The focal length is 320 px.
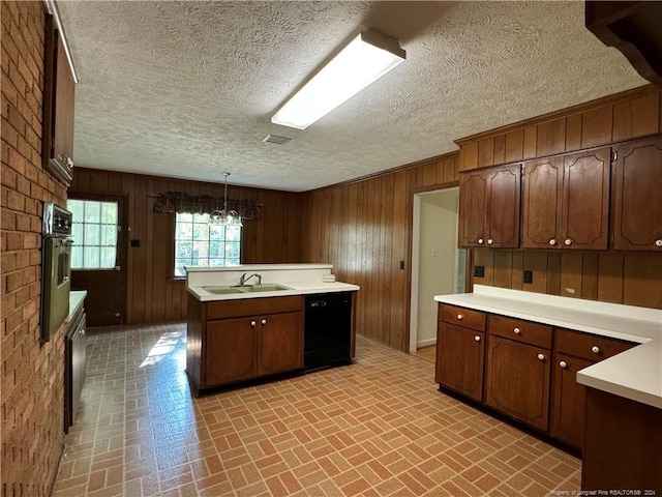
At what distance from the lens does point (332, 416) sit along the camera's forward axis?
2.63 m

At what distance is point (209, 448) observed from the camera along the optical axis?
7.14 ft

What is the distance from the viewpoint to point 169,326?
526 cm

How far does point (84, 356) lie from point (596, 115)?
14.9ft

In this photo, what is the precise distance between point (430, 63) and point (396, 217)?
2695 mm

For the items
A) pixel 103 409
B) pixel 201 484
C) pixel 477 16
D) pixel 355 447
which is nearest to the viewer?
pixel 477 16

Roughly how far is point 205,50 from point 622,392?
248 cm

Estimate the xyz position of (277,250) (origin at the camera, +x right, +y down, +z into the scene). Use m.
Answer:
(-1.12, 0.03, 6.79)

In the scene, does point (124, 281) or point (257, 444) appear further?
point (124, 281)

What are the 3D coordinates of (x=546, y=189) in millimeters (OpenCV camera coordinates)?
(1718, -466, 2562)

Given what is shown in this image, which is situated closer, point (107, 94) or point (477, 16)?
point (477, 16)

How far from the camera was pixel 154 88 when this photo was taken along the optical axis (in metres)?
2.25

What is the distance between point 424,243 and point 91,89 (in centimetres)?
382

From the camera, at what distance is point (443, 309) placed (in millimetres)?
3035

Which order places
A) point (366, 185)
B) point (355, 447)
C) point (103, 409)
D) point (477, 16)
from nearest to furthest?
1. point (477, 16)
2. point (355, 447)
3. point (103, 409)
4. point (366, 185)

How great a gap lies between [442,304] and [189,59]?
275cm

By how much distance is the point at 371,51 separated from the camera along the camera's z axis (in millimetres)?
1662

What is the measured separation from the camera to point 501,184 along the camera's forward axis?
9.40 feet

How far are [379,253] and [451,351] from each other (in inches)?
80.5

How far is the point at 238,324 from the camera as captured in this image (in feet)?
9.94

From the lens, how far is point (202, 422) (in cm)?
249

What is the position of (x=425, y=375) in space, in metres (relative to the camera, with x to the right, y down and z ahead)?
(1.04, 1.39, 3.52)

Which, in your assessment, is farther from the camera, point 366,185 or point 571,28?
point 366,185
